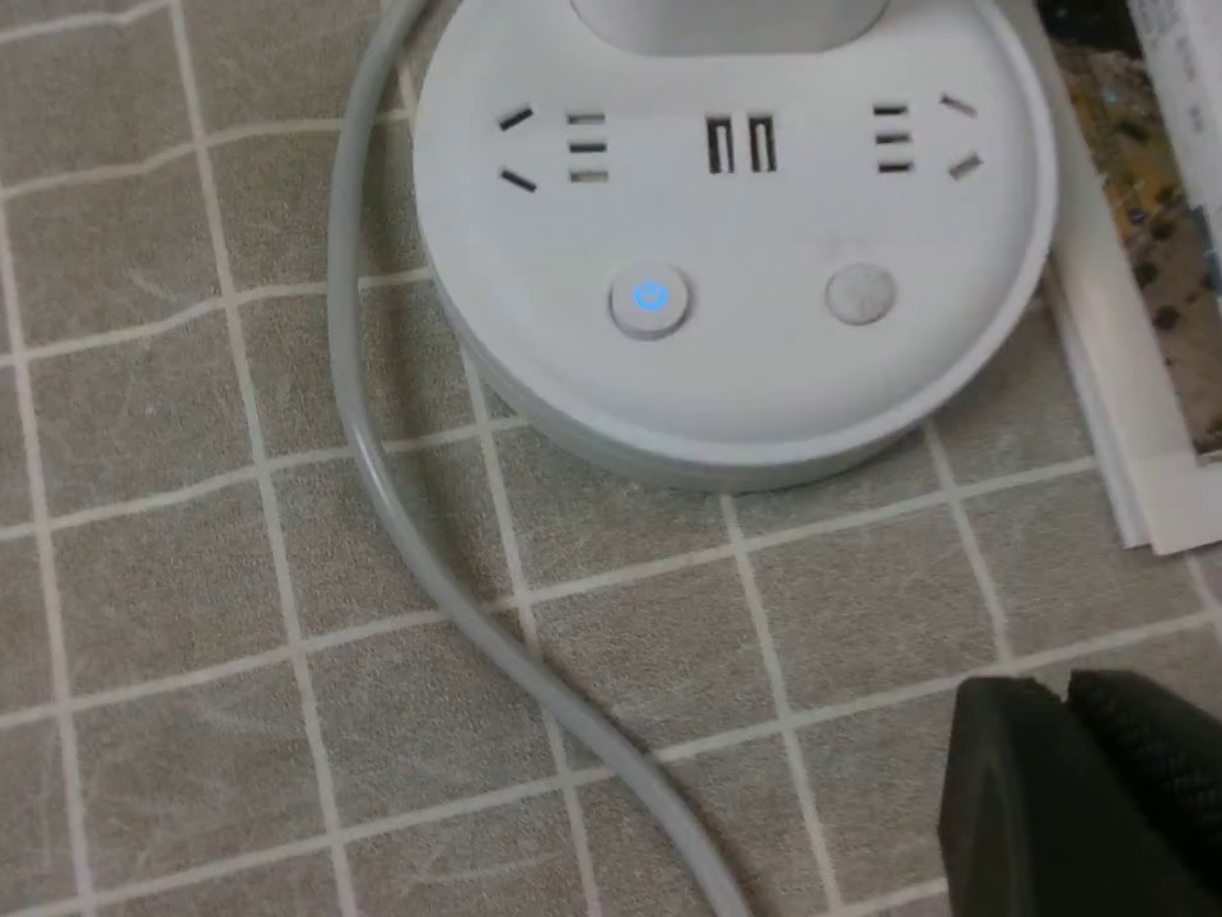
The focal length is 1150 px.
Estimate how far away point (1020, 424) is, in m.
0.254
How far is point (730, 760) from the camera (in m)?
0.234
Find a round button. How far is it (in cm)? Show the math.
Location: (648, 303)
Edges: (610, 301), (688, 301)
Size in the image = 688 - 610 = 78 px
Actual size ~ 1.5 cm
Distance from the camera = focal length * actual size / size in the image = 1150 * 1.5 / 78 = 22.1 cm
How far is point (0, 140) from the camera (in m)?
0.258
